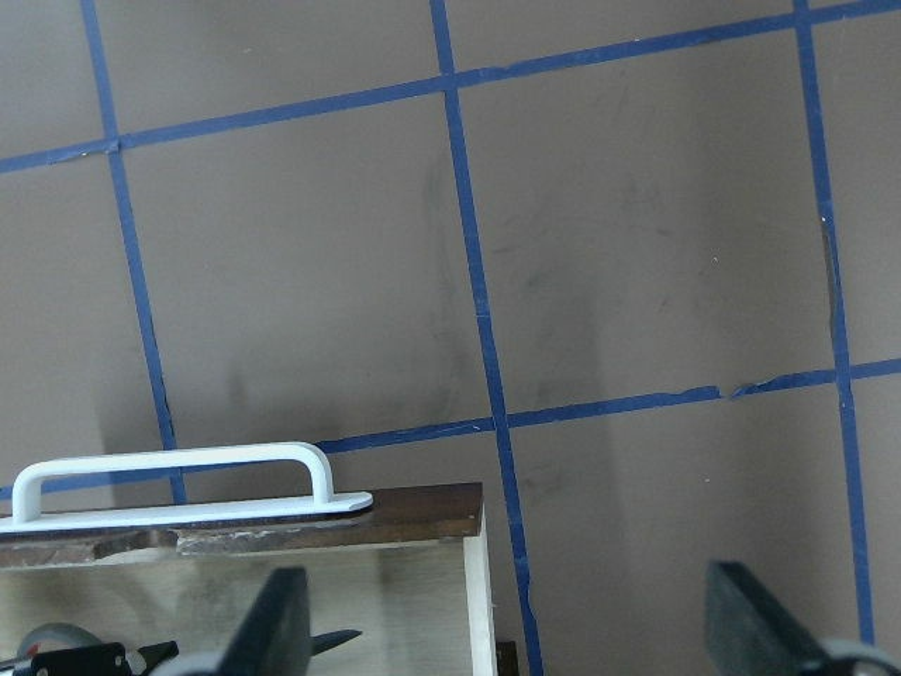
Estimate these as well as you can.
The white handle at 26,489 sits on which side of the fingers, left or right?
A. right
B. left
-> B. left
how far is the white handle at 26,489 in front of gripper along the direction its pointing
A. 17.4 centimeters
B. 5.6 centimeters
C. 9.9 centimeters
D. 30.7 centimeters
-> A. 17.4 centimeters
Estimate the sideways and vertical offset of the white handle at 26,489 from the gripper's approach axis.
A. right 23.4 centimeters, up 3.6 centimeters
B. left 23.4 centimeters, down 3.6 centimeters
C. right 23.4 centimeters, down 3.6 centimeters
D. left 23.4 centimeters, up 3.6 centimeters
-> B. left 23.4 centimeters, down 3.6 centimeters
